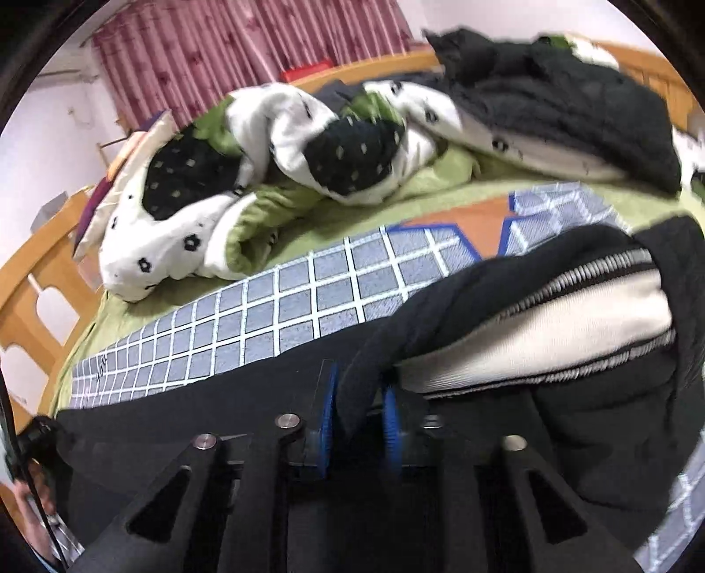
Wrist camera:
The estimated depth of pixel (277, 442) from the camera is 6.7 centimeters.
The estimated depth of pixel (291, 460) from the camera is 6.6 centimeters.
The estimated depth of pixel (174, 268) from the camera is 34.1 centimeters.
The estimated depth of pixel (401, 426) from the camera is 7.7 centimeters.
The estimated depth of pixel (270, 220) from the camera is 35.7 centimeters.
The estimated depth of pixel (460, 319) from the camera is 10.9 centimeters.
